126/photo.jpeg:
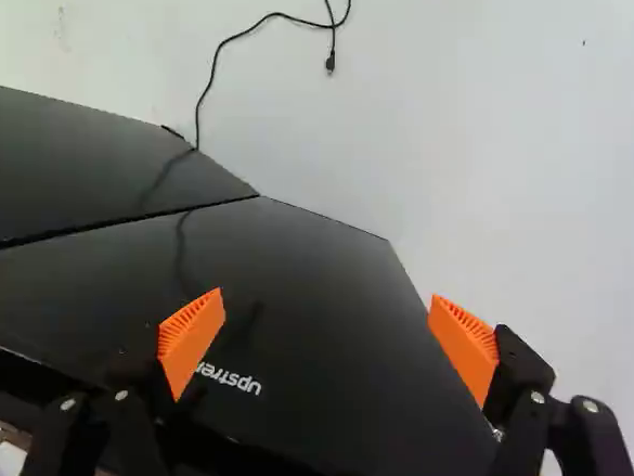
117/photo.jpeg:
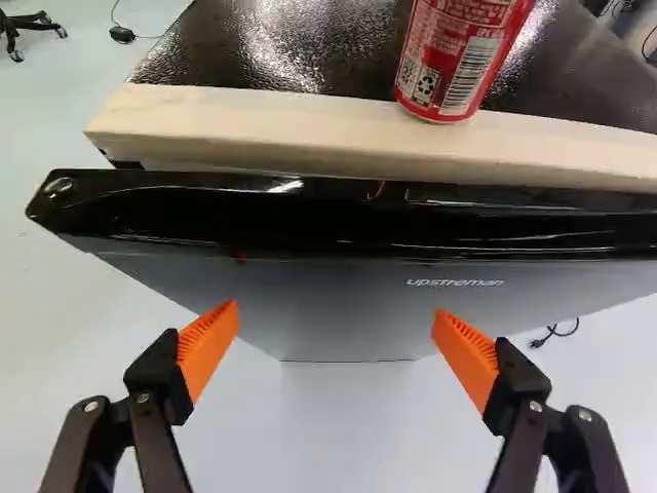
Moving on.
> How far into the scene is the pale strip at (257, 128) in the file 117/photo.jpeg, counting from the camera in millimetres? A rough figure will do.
140
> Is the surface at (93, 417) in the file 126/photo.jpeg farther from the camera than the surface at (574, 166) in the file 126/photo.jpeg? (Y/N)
N
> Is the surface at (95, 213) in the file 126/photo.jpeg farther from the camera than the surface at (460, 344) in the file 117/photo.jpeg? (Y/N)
Y
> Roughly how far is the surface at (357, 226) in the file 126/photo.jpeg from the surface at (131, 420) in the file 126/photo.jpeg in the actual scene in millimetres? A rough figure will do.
838
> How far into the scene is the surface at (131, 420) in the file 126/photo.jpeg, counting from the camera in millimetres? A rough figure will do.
94
